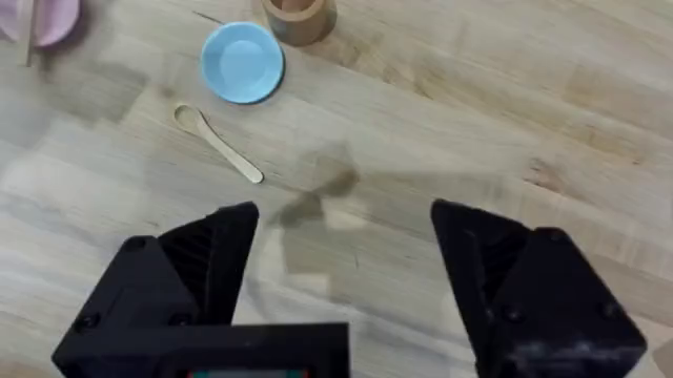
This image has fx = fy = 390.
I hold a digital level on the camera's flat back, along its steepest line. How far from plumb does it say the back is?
88°

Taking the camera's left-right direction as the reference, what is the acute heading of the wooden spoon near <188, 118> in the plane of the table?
45°

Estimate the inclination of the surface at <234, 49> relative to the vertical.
87°

